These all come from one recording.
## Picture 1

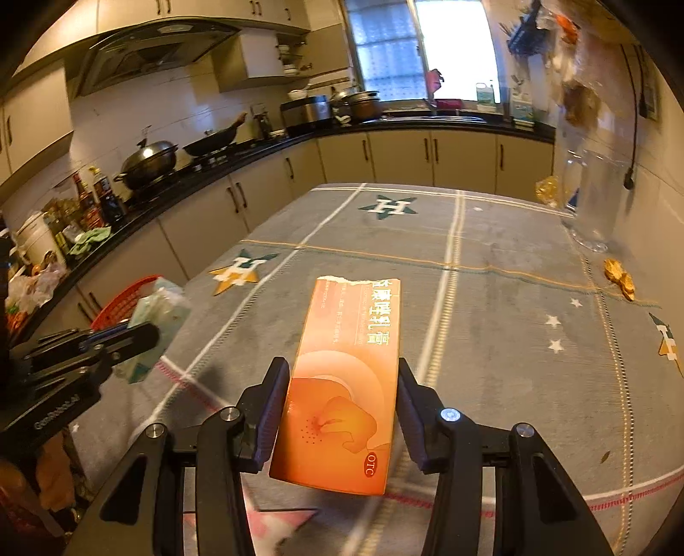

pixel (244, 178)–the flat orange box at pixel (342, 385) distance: 1.22 m
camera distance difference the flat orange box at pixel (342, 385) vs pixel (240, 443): 0.04 m
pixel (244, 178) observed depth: 1.08 m
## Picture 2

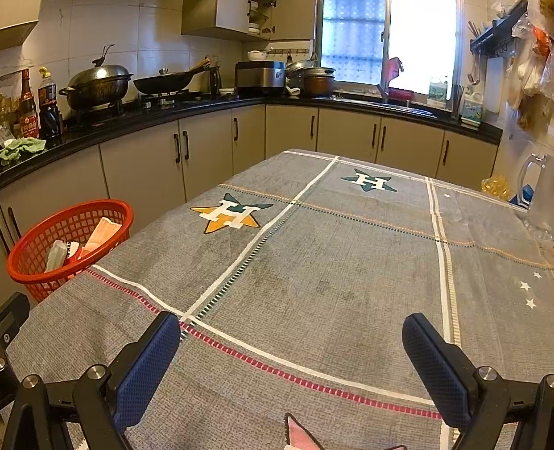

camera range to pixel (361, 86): 1.86 m
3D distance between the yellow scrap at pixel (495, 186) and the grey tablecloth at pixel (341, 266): 0.88 m
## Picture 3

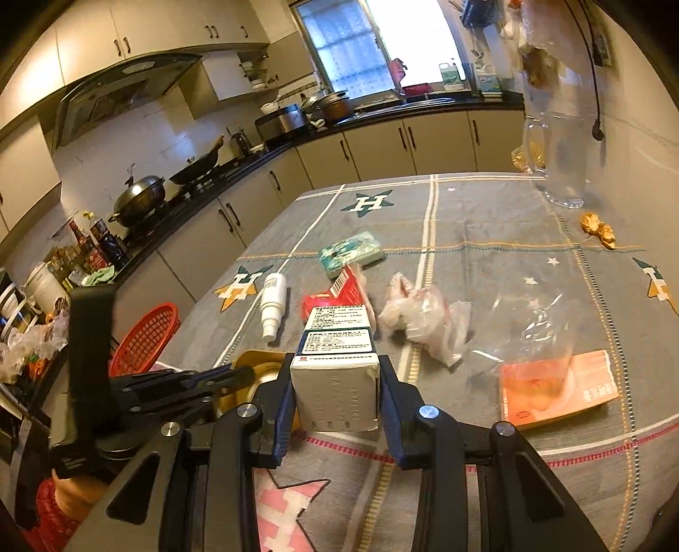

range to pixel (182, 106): 1.21 m
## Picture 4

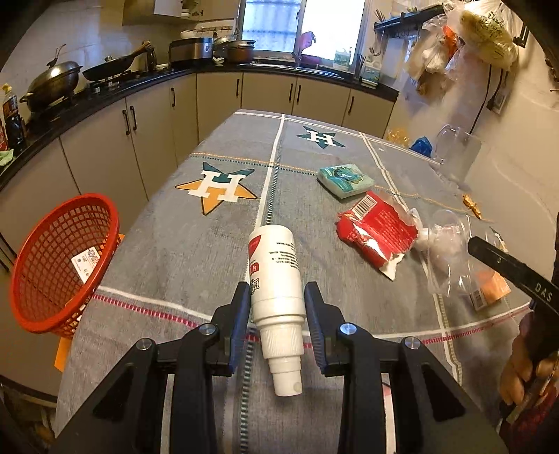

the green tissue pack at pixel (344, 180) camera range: 0.27 m
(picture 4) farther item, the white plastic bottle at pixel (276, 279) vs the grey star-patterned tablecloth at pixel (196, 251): The grey star-patterned tablecloth
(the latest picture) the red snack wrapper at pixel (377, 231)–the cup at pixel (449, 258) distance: 0.10 m
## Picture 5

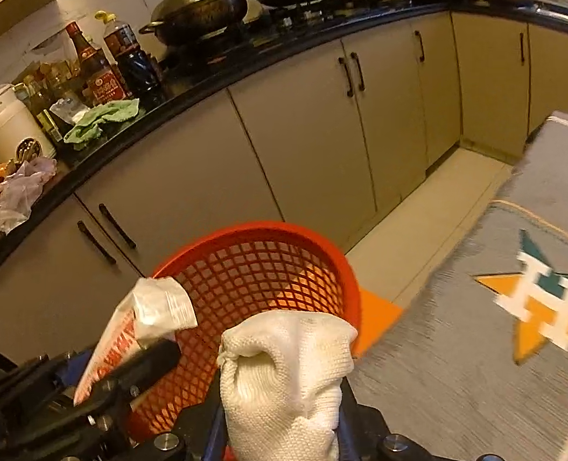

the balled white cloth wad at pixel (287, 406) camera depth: 0.08 m
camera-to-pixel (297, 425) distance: 0.08 m
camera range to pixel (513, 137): 1.23 m
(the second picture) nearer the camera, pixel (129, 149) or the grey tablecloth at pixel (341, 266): The grey tablecloth at pixel (341, 266)
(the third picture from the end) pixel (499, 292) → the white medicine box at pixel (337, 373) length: 0.21 m
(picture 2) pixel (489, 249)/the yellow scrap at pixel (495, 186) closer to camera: Pixel (489, 249)
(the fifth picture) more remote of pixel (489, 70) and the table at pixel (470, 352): Pixel (489, 70)
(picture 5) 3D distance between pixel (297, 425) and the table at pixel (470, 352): 0.13 m
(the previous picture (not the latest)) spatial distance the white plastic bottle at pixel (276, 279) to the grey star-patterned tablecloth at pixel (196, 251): 0.11 m
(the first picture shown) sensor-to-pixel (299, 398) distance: 0.10 m
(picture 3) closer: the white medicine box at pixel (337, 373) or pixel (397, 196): The white medicine box at pixel (337, 373)
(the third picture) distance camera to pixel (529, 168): 0.56 m
